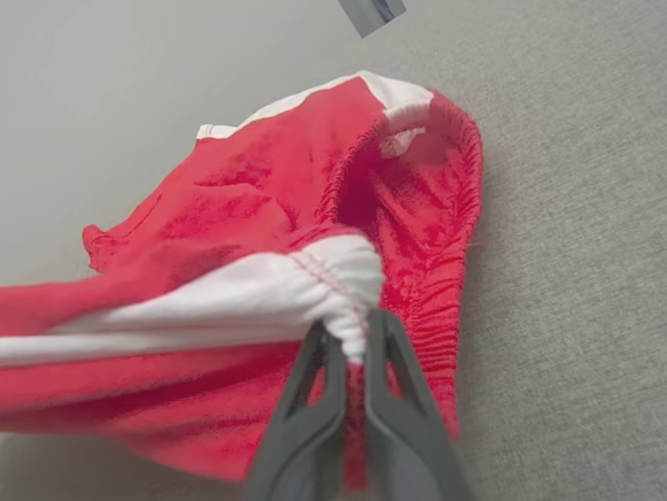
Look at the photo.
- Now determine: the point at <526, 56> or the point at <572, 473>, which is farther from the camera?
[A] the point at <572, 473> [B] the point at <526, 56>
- B
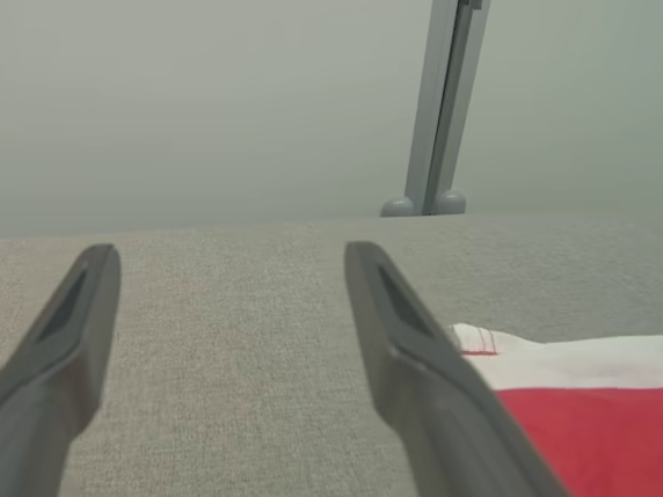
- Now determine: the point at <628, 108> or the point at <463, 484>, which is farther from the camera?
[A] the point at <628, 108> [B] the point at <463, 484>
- A
